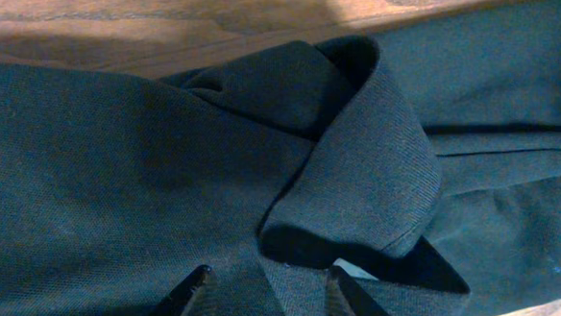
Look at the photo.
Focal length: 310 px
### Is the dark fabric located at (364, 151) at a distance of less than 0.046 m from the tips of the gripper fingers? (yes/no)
No.

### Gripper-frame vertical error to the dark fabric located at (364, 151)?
Up: 0.026 m.

